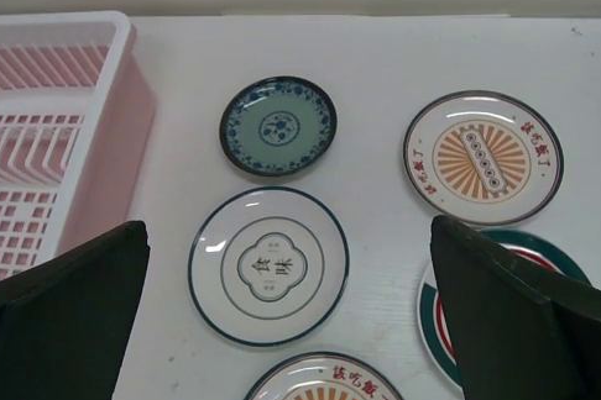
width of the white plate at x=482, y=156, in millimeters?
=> 177 millimeters
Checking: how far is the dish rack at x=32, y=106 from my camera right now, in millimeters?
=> 680 millimeters
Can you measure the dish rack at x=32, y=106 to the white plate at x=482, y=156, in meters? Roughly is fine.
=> 0.60 meters
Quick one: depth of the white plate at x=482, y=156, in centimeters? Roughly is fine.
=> 57 centimeters
